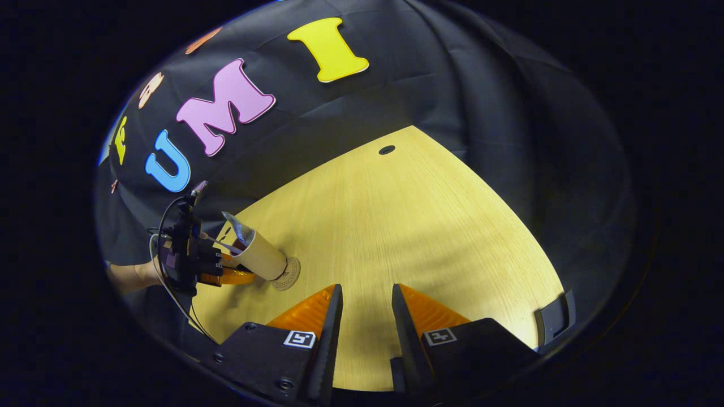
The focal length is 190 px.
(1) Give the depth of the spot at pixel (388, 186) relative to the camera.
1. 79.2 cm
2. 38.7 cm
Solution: 2. 38.7 cm
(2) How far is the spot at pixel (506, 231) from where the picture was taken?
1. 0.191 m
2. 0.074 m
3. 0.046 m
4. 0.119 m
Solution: 1. 0.191 m
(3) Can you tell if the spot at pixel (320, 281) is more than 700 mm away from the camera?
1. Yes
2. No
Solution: 2. No
